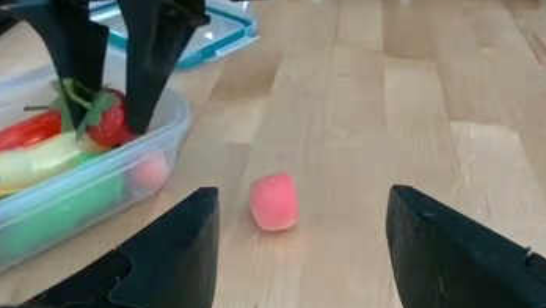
What's the along-axis gap between the gripper tips and the red pepper? Use meters. Just the number.
Answer: 0.200
The red pepper right of the gripper?
Answer: No.
How far are the pincers' tips from the pink ball at 272,190? Use meters. Just the number.
Answer: 0.174
